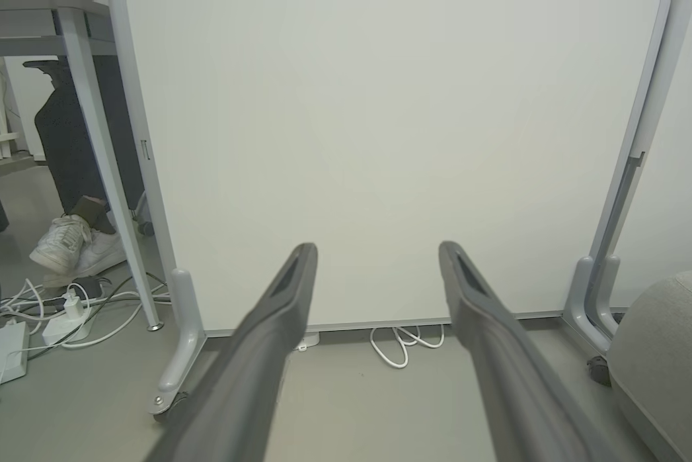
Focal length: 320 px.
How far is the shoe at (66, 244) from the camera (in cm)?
99.3
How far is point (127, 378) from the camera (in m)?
0.715
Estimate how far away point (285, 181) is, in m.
0.649
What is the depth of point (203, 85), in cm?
56.8
